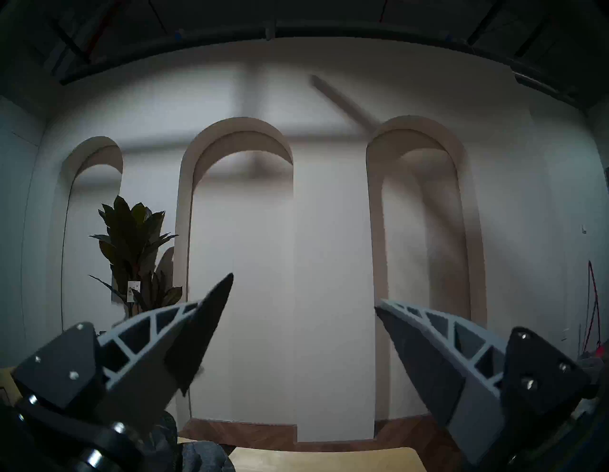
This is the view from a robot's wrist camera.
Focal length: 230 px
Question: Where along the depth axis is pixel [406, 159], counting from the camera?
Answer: Roughly 1.74 metres

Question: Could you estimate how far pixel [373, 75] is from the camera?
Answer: Roughly 1.65 metres

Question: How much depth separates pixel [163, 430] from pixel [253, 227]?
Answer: Roughly 1.49 metres

